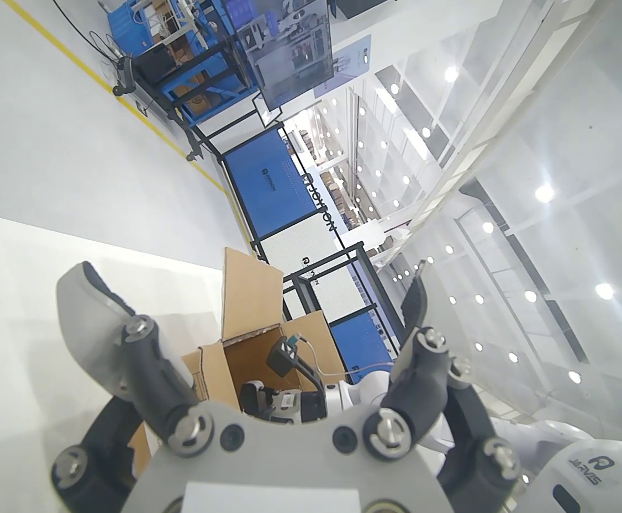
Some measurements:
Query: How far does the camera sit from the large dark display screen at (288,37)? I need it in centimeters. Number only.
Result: 220
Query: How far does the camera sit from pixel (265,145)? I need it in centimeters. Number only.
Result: 411
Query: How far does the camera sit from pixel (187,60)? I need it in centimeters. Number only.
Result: 228
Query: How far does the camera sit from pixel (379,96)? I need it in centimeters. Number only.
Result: 566
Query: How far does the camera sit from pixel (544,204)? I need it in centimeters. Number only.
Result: 443
